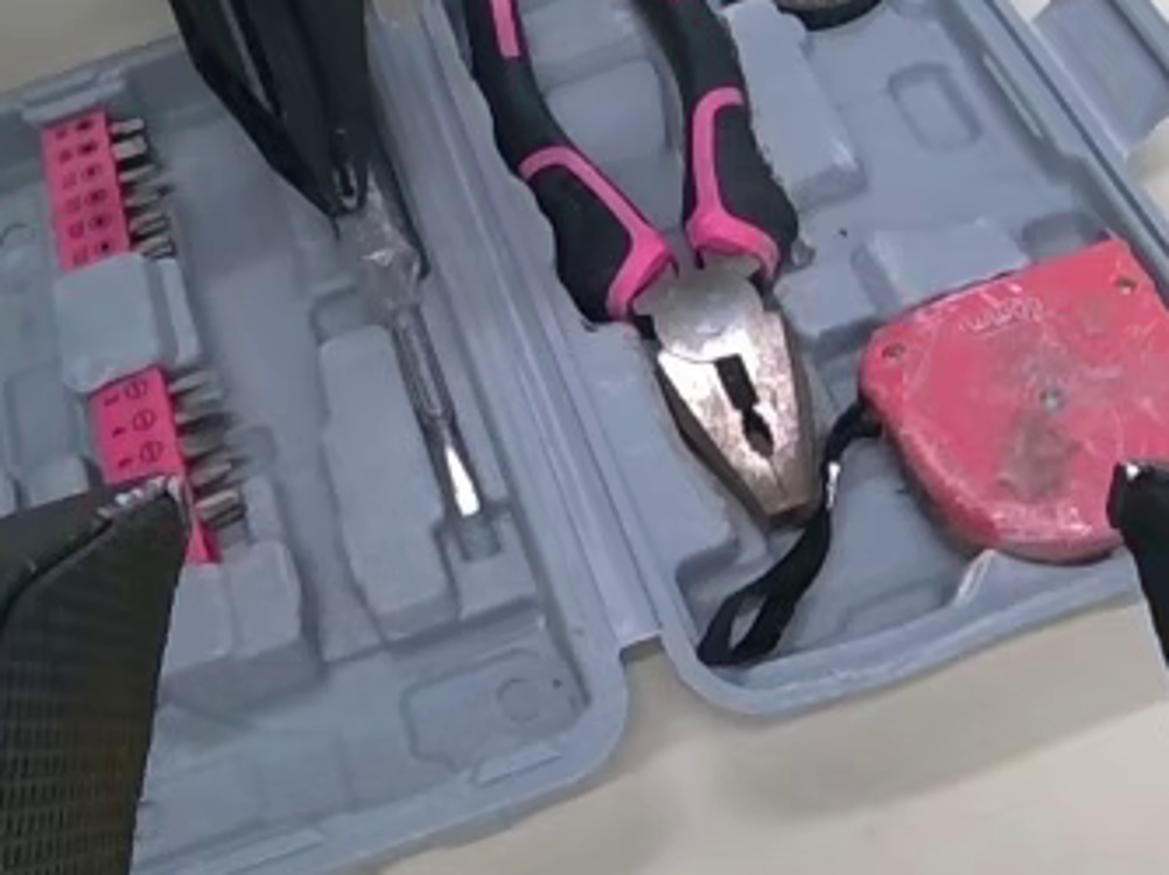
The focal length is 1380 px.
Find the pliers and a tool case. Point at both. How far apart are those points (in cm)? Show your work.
Pliers: at (733, 379), depth ~ 26.2 cm
Tool case: at (383, 694), depth ~ 24.9 cm
Gap in the image plane ~ 8.7 cm
Depth gap = 26.2 - 24.9 = 1.3 cm
Total distance = sqrt(gap in the image plane**2 + depth gap**2) = sqrt(8.7**2 + 1.3**2) = 8.8 cm
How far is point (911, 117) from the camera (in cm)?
29.5
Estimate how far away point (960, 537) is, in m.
0.242
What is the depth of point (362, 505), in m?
0.261
